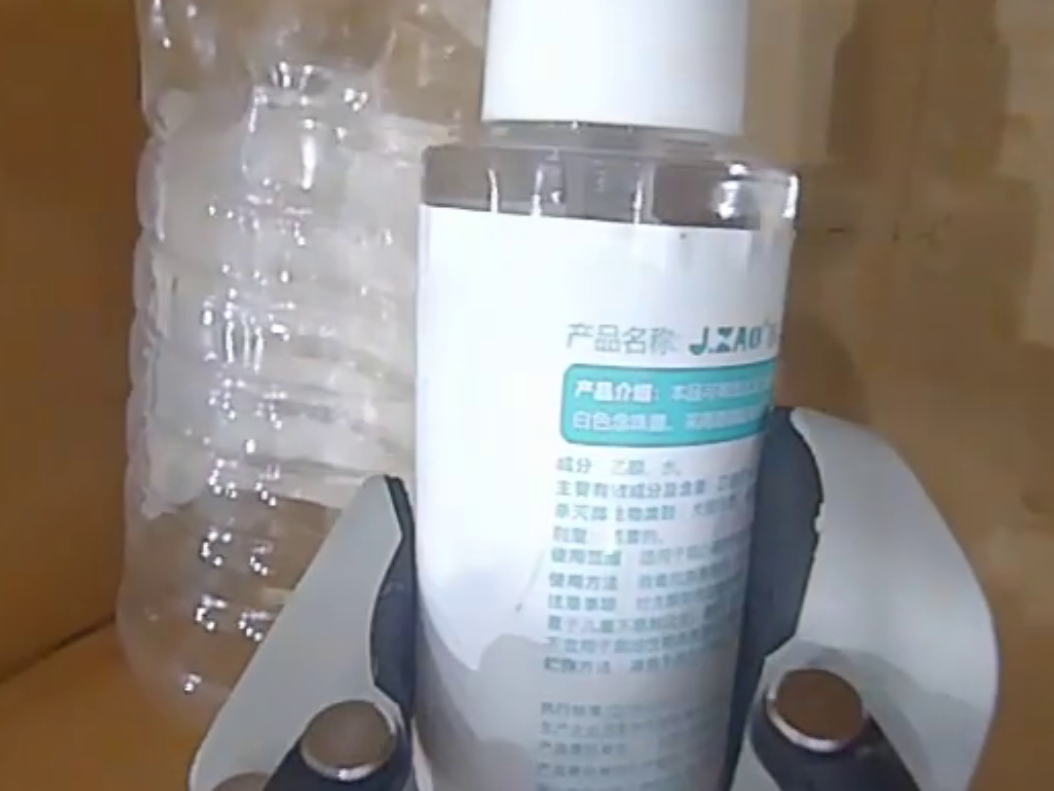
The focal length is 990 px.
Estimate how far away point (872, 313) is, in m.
0.162
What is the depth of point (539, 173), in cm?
9.1
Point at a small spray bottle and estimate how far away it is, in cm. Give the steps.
Location: (605, 255)
Edge pixels: (420, 270), (782, 314)
Apparent size = √((782 - 420)² + (314 - 270)²) = 365 px
True size ≈ 3.7 cm
Distance from the camera = focal length · true size / apparent size = 990 · 3.7 / 365 = 10.0 cm
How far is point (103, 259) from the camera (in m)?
0.230
